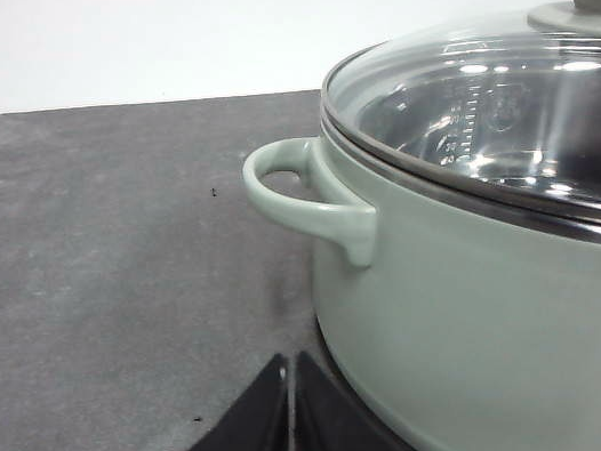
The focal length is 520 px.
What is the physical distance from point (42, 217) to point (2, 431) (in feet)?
0.754

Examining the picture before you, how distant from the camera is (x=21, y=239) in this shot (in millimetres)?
417

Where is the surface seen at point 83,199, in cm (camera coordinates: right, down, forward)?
(-19.6, -2.4, 47.2)

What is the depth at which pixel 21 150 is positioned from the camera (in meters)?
0.581

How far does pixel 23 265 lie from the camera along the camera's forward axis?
383mm

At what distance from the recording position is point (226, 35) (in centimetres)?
68.1

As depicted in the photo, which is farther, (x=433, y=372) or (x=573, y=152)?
(x=573, y=152)

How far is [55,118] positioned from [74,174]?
0.199 metres

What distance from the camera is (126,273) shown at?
1.212 ft

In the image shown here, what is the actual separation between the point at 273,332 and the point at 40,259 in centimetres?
20.0

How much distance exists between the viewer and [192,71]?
0.696m

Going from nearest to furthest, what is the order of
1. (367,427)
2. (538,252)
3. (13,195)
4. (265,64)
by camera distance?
1. (367,427)
2. (538,252)
3. (13,195)
4. (265,64)

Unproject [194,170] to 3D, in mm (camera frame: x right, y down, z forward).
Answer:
(-105, -54, 517)

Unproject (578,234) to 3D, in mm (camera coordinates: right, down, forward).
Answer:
(73, 2, 137)

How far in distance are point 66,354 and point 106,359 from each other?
0.026 metres

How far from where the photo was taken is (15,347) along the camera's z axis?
30.9 centimetres

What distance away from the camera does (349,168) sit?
7.61 inches

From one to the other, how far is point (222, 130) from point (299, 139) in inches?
15.30

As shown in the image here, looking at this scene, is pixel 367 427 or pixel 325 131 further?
pixel 325 131

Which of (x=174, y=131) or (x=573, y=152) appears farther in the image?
(x=174, y=131)

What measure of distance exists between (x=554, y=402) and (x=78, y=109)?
695 mm

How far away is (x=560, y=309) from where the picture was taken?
14.6 cm

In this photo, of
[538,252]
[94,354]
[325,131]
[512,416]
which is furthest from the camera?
[94,354]
